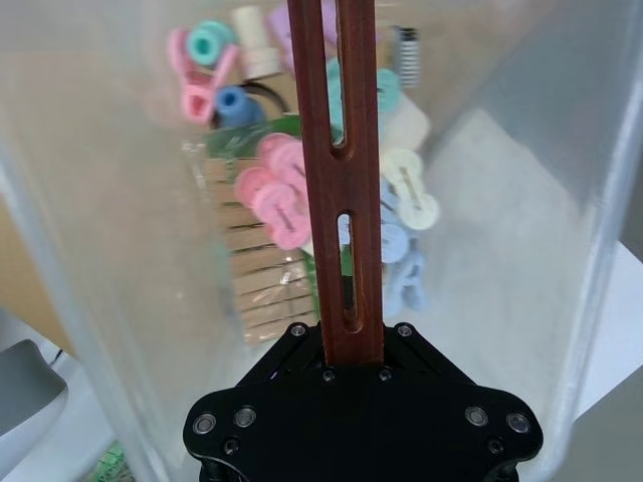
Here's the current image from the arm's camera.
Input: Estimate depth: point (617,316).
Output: 15.3 in
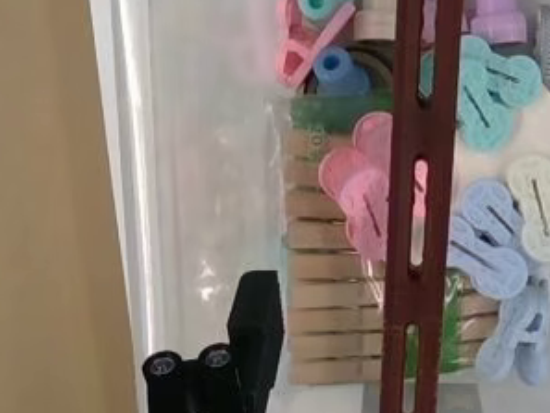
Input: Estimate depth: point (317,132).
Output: 14.2 in
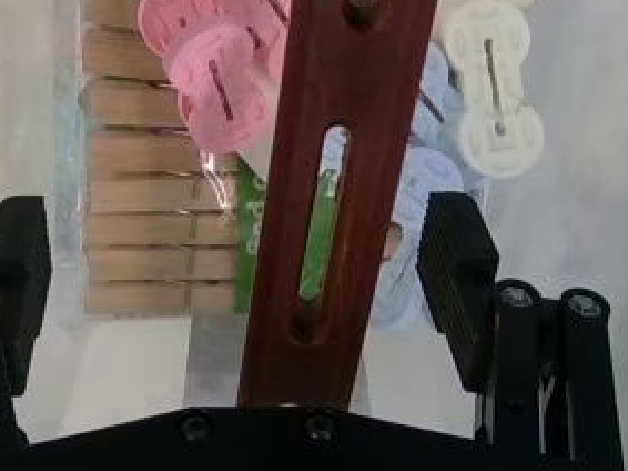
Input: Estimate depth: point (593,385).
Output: 6.0 in
